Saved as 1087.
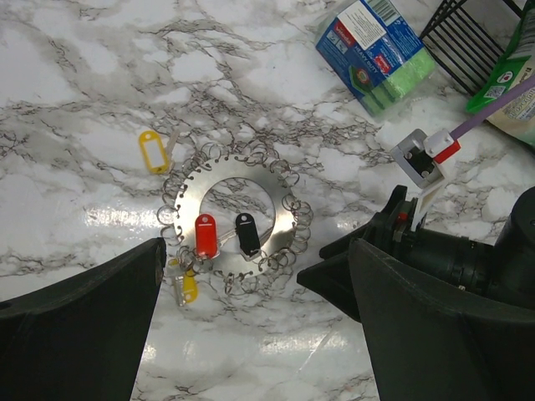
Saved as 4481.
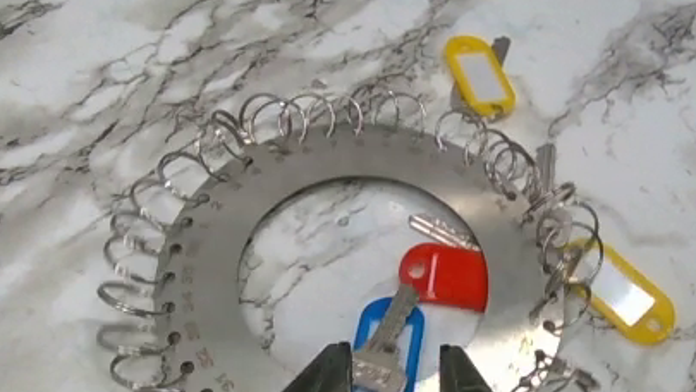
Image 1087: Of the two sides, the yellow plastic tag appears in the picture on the left.
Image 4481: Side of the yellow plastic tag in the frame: right.
